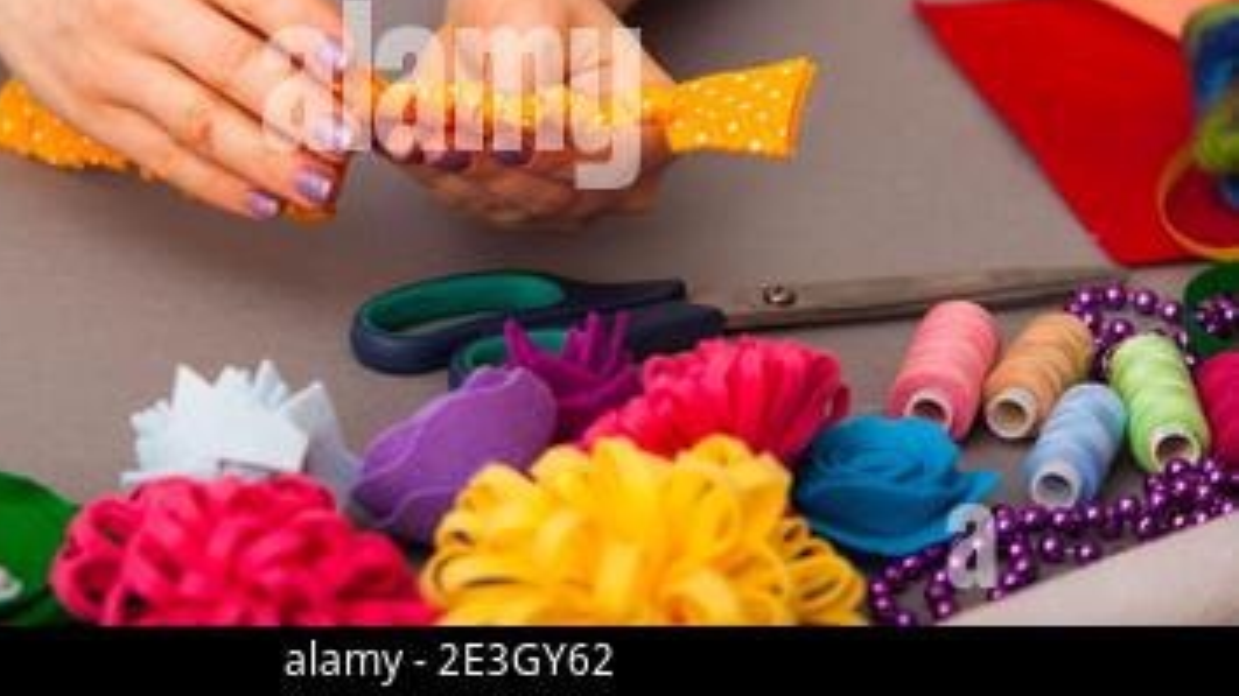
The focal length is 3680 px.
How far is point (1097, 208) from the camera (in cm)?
107.7
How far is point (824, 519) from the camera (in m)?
0.920
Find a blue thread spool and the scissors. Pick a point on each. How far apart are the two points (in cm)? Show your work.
Blue thread spool: pixel (1076, 445), depth: about 94.2 cm
Scissors: pixel (652, 309), depth: about 99.2 cm
Offset across the image: about 11.1 cm
Depth offset = 99.2 - 94.2 = 5.0 cm
Straight-line distance = sqrt(offset across the image^2 + depth offset^2) = sqrt(11.1^2 + 5.0^2) = 12.2 cm
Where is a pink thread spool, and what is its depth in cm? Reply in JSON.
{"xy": [946, 368], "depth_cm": 96.7}
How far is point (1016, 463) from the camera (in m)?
0.959
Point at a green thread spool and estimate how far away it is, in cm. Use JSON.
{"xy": [1160, 403], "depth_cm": 95.8}
